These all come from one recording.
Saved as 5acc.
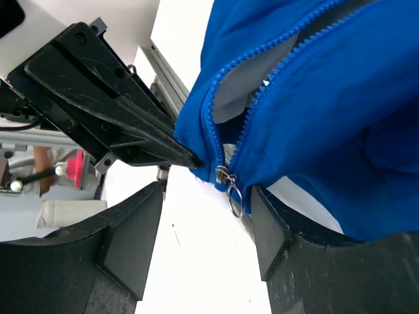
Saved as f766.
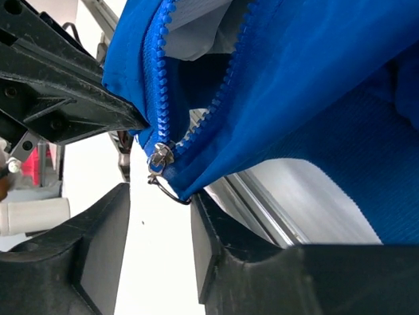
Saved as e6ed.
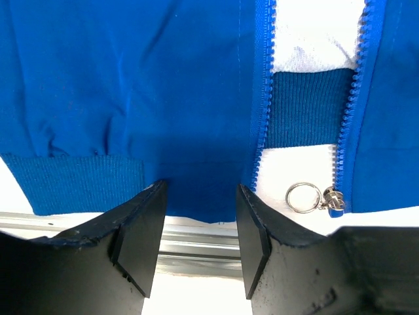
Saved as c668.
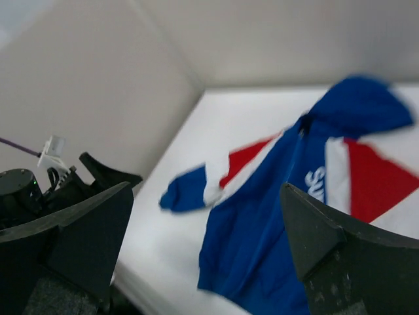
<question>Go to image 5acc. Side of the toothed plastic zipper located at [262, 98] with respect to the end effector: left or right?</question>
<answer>Right</answer>
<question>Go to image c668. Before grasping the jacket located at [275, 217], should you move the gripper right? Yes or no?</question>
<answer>Yes</answer>
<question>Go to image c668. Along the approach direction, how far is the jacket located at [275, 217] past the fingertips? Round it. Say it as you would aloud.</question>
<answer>Seventeen centimetres</answer>
